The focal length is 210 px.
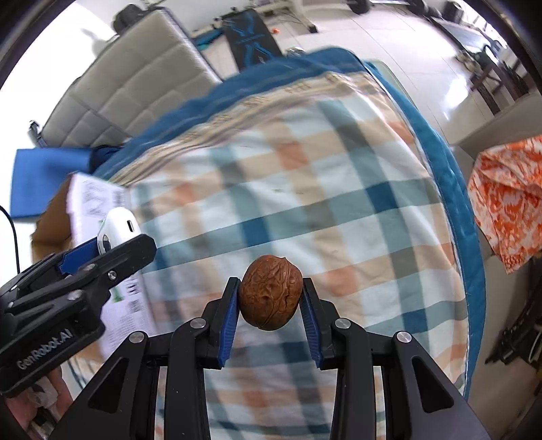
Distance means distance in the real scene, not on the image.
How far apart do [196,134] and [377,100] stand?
234mm

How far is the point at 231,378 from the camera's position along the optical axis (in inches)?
8.90

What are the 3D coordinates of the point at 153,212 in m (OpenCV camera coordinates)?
(-0.168, -0.025, 0.269)

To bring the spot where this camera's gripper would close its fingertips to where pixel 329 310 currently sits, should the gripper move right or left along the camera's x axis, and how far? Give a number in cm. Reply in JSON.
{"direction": "right", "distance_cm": 2.5}

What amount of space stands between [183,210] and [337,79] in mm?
253

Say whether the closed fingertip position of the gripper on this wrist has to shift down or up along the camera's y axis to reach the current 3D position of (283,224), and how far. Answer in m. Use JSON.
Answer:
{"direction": "up", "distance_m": 0.042}

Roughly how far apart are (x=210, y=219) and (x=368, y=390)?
0.235m

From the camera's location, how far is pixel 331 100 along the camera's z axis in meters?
0.193

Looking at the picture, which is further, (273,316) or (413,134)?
(413,134)

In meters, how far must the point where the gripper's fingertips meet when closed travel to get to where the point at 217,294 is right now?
0.133

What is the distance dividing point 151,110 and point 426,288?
0.853 m

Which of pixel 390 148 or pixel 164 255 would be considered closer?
pixel 390 148

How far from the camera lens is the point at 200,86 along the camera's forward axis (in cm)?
54.9

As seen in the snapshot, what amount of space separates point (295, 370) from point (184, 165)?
0.978ft

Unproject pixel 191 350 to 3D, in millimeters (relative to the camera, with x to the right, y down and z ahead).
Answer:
(-25, 40, 57)

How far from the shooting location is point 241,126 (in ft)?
0.758

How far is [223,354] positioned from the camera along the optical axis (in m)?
0.064

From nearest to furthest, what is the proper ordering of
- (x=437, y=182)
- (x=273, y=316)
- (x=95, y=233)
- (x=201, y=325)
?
(x=201, y=325) → (x=273, y=316) → (x=437, y=182) → (x=95, y=233)

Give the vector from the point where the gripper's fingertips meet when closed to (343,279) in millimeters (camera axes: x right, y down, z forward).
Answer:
(76, 15, 75)

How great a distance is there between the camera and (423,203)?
0.569ft

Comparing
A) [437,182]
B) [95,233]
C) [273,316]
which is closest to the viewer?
[273,316]

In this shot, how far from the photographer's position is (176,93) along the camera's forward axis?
0.540m

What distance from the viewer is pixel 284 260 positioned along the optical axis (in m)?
0.112

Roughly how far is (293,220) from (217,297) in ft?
0.424

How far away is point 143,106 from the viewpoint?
528mm

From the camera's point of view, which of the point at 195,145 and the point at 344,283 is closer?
the point at 344,283

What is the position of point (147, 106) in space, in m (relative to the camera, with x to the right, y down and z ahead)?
(-0.419, -0.428, 0.536)
